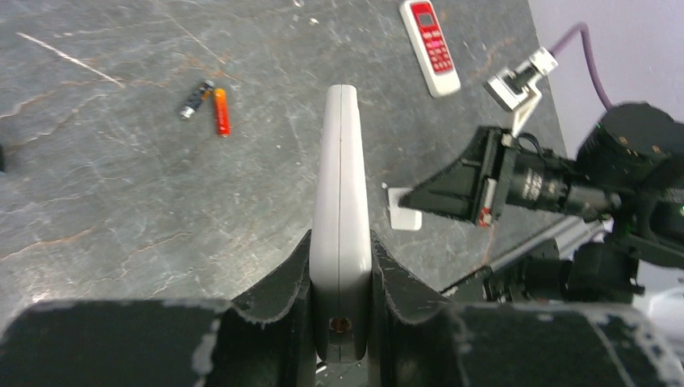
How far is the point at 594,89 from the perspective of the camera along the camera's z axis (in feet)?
2.179

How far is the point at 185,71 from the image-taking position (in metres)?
0.308

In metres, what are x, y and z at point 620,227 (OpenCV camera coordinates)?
(0.256, 0.032, 0.322)

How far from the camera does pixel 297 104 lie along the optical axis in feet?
1.195

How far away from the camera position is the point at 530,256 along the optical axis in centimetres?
53.8

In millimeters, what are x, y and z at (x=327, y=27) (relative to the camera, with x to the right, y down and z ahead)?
(-23, -191, 397)

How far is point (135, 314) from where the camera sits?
0.034 meters

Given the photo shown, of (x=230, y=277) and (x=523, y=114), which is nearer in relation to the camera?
(x=230, y=277)

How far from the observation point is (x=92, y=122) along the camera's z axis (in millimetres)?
266

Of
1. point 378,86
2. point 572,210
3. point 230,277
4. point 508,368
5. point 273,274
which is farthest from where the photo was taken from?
point 378,86

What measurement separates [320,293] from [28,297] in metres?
0.258

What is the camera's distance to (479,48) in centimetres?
55.5

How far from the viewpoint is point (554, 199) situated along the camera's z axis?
0.332 metres

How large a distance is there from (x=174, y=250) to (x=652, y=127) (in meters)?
0.397

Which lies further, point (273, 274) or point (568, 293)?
point (568, 293)

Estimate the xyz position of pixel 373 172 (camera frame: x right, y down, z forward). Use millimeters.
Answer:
(30, -24, 408)

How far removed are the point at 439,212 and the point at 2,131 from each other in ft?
1.216

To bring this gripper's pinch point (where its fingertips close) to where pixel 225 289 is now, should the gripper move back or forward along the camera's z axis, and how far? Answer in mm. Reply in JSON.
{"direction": "forward", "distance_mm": 155}

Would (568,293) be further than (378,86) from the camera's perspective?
Yes

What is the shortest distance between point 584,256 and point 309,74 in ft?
1.360

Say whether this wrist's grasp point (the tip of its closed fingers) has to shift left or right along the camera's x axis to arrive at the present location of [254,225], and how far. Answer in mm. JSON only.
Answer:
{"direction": "left", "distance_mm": 85}

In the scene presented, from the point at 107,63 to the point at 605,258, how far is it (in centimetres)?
56.9

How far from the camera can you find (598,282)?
1.367ft

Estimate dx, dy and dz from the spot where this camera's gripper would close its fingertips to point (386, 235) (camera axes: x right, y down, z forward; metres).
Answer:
(0.048, 0.029, 0.259)

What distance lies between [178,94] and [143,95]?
2.8 cm

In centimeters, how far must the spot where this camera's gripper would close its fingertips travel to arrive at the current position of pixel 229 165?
20.5

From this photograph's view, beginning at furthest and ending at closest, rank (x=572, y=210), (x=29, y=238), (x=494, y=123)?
1. (x=494, y=123)
2. (x=572, y=210)
3. (x=29, y=238)
